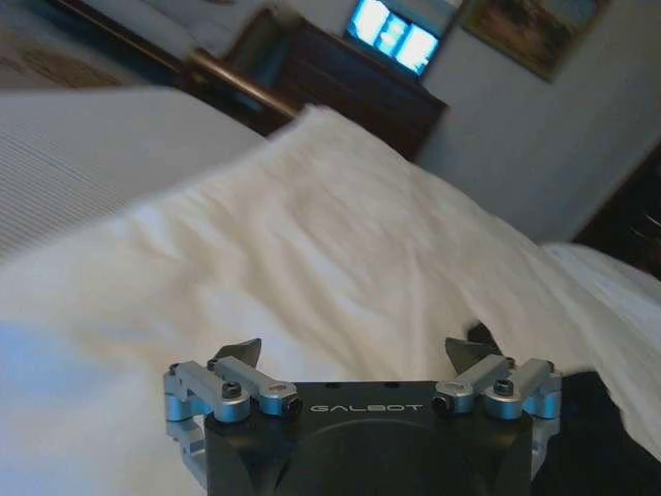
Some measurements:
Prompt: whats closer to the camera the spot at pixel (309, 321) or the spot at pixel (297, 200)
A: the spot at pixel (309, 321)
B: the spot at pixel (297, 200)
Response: A

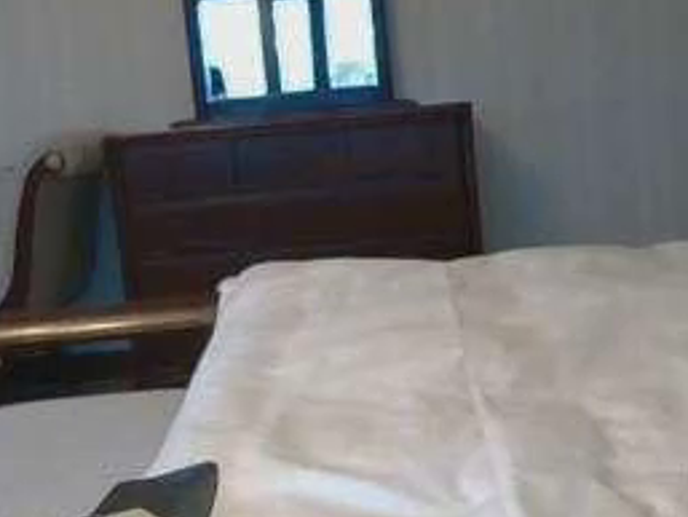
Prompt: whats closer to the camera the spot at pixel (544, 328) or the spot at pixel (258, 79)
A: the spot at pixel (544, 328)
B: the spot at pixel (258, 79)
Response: A

